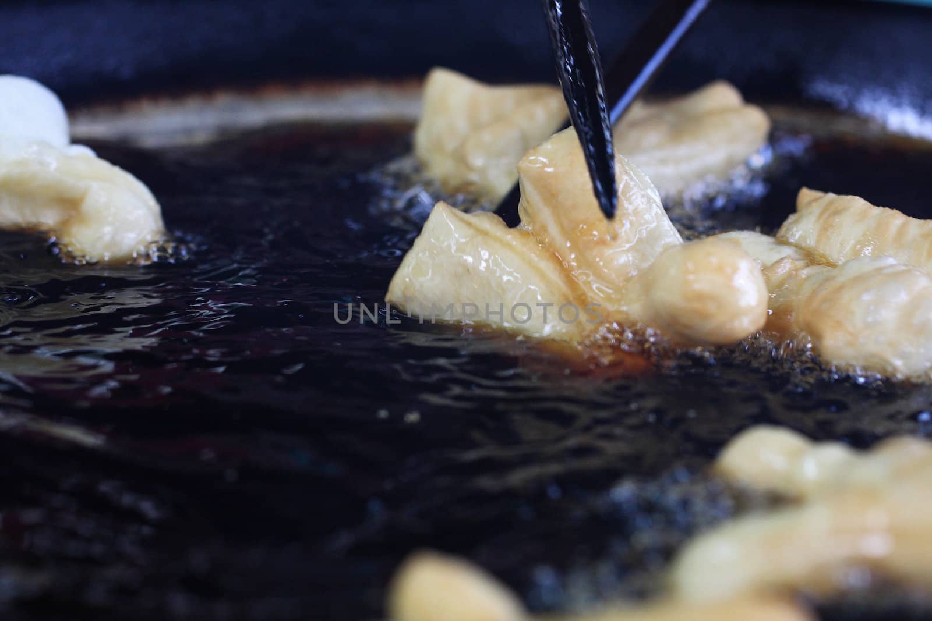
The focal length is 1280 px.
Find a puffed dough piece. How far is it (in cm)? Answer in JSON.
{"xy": [582, 261], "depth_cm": 30.3}
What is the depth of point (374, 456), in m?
0.26
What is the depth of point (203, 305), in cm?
31.8
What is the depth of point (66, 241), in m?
0.35
